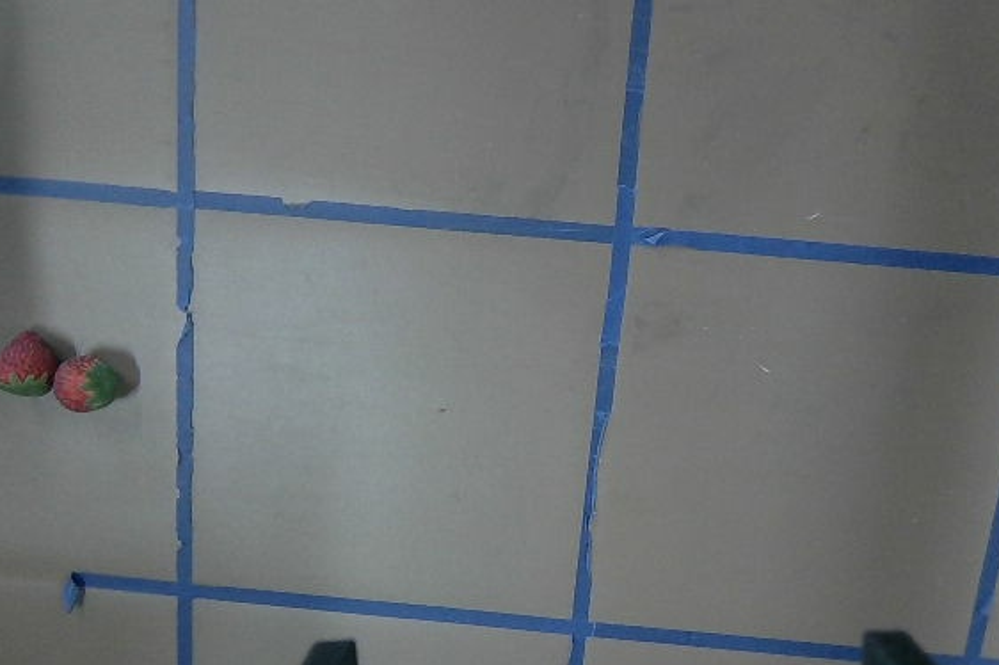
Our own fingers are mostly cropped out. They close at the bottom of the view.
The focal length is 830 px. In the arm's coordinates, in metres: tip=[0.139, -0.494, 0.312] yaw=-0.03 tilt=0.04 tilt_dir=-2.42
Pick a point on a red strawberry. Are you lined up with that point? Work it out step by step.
Red strawberry: pixel (25, 365)
Where the gripper would land: (587, 384)
Gap right in the picture ≈ -0.311 m
Gap up in the picture ≈ 0.022 m
Picture right, in the arm's axes = (cos(yaw), sin(yaw)) = (cos(-0.03), sin(-0.03)) = (1.000, -0.030)
Picture up, in the arm's axes = (-sin(yaw), cos(yaw)) = (0.030, 1.000)
Move = gap right × picture right + gap up × picture up = -0.311 × (1.000, -0.030) + 0.022 × (0.030, 1.000) = (-0.310, 0.031) m
New position = tip + move = (0.139, -0.494) + (-0.310, 0.031) = (-0.171, -0.463) m
Distance to move = √((-0.310)² + 0.031²) = 0.312 m
Lined up (within 0.02 m)? 0.312 ≥ 0.02, so no
